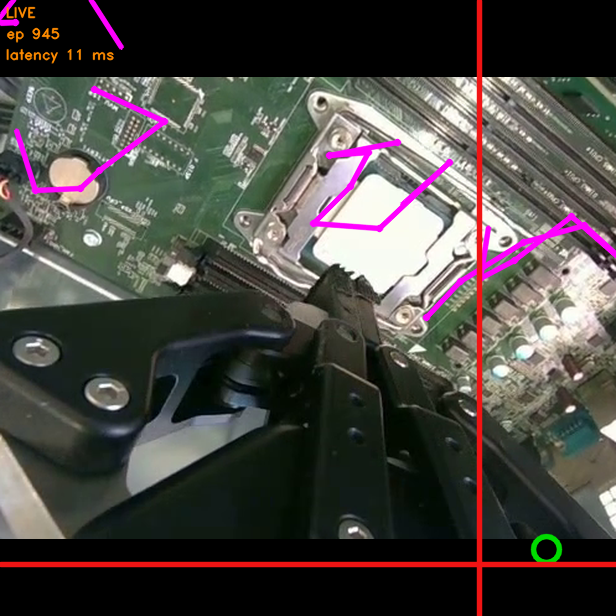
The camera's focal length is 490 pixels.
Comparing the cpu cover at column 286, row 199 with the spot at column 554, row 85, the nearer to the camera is the spot at column 554, row 85.
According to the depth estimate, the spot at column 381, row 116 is 181 millimeters from the camera.
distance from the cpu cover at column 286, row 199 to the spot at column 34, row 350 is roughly 137 millimeters
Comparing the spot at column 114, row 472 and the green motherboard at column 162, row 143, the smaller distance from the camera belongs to the spot at column 114, row 472.
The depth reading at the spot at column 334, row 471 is 71 millimeters.
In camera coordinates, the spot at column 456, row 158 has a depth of 187 millimeters.
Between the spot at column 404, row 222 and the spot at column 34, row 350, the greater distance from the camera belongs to the spot at column 404, row 222.
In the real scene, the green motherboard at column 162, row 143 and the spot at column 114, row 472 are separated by 154 millimeters, point to point.
